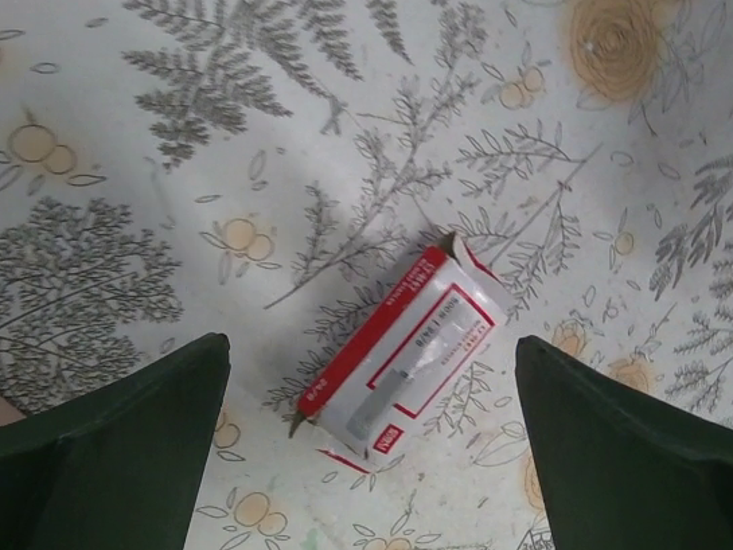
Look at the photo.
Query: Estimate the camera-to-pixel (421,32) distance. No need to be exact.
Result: 17cm
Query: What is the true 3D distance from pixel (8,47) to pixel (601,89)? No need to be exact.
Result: 19cm
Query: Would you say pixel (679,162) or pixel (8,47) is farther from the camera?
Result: Pixel (679,162)
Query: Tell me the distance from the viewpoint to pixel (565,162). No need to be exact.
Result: 19cm
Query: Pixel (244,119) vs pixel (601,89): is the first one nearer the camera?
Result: Yes
